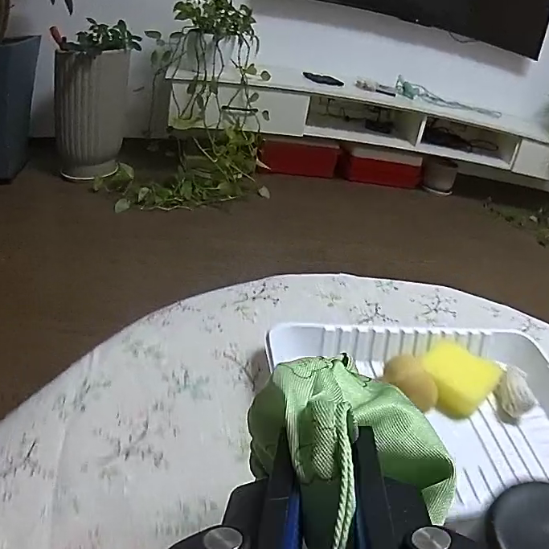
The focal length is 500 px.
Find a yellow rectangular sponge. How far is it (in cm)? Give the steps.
Location: (468, 378)
Opposite edges: (423, 364), (486, 396)
Span in pixels = √((486 - 423)² + (396 - 364)²) = 71 px
Physical span ≈ 6.1 cm
Depth = focal length · physical span / span in pixels = 500 · 6.1 / 71 = 43.0 cm
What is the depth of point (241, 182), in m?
1.855
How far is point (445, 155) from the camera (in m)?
1.983
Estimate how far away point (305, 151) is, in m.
1.954
